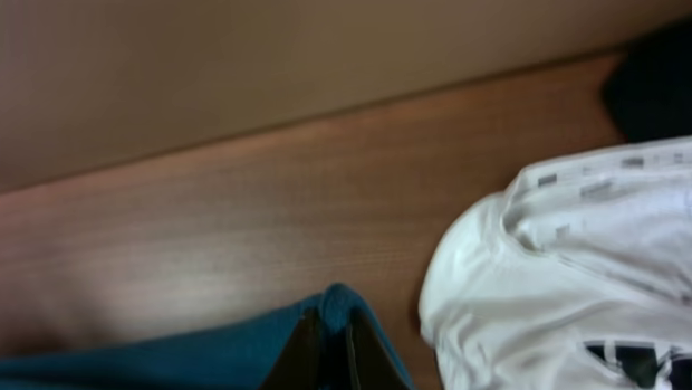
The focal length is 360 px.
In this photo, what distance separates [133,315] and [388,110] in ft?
1.100

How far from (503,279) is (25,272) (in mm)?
523

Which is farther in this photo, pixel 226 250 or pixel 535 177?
pixel 226 250

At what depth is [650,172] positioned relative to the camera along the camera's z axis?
0.894 feet

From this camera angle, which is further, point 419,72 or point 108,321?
point 108,321

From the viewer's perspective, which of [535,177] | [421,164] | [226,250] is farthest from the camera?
[226,250]

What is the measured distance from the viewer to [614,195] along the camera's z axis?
275 millimetres

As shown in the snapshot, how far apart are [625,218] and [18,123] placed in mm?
498

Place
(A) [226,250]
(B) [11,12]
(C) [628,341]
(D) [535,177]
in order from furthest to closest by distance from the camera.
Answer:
(A) [226,250], (D) [535,177], (C) [628,341], (B) [11,12]

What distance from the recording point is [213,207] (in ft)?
1.235

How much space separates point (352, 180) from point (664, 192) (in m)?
0.241

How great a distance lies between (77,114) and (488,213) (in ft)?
1.170

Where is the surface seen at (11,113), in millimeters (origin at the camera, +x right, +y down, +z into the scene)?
(-274, -67, 288)

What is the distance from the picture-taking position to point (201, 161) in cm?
39.3

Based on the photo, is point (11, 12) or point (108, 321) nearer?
point (11, 12)

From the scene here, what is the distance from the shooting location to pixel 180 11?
0.675 feet

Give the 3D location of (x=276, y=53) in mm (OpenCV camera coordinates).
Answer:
(-50, -101, 256)

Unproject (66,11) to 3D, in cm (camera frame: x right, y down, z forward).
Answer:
(-15.5, -10.2, 19.5)

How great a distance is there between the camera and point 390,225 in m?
0.327

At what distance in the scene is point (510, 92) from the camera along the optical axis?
32.9 centimetres

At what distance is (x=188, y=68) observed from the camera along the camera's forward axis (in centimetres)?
26.0

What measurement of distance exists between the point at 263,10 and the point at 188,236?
0.252m

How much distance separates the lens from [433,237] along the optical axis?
0.316 metres
